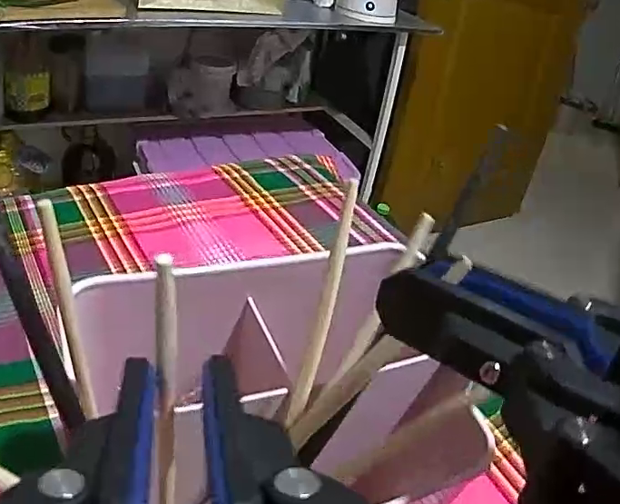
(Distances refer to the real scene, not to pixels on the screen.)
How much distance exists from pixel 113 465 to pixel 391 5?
1.261m

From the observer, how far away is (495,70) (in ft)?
5.240

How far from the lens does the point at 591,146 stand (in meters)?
3.210

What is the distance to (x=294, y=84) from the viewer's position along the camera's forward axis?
1.506 metres

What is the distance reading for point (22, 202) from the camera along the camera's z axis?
434mm

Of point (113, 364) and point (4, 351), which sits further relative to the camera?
point (4, 351)

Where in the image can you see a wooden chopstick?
(164, 331)

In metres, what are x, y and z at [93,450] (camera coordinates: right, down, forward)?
(-0.034, 0.033, 0.083)

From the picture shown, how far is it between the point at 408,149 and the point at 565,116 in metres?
2.312

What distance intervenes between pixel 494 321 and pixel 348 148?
1452mm

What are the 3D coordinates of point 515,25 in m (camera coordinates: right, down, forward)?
(0.667, -0.669, 1.548)

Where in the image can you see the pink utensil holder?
(366, 296)

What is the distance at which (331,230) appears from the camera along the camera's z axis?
49.2cm

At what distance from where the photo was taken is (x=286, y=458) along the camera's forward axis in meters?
0.089

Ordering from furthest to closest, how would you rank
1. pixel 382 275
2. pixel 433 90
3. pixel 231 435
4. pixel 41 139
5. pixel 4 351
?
pixel 433 90
pixel 41 139
pixel 4 351
pixel 382 275
pixel 231 435

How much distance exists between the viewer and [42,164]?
1.330 m

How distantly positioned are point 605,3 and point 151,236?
3796mm

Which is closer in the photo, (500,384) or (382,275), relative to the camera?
(500,384)

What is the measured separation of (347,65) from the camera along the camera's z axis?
1.528 metres
